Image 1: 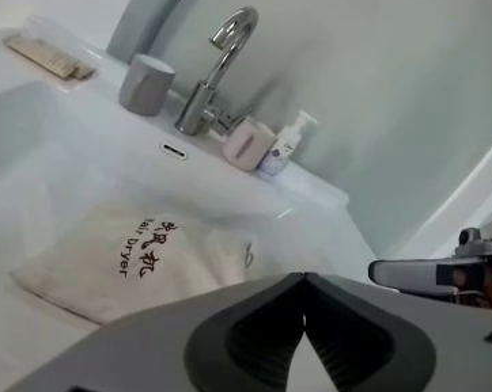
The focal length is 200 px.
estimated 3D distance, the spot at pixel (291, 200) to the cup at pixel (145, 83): 395 mm
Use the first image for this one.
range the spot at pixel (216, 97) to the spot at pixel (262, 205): 339 mm
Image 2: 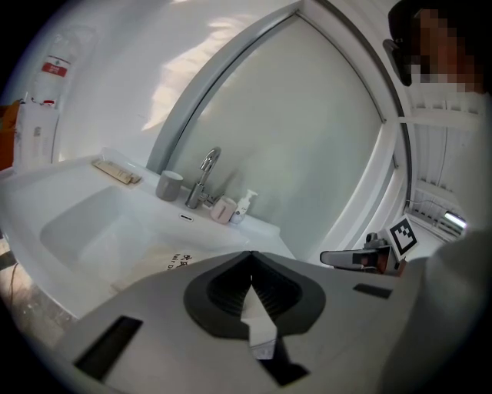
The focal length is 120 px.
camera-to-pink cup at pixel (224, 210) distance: 441 mm
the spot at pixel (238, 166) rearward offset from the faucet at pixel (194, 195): 207 mm
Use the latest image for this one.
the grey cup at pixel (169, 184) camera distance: 354 mm
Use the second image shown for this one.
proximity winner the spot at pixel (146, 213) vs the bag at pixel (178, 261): the bag at pixel (178, 261)
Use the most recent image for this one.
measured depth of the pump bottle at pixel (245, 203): 505 mm
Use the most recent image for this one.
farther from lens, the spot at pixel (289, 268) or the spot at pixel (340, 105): the spot at pixel (340, 105)
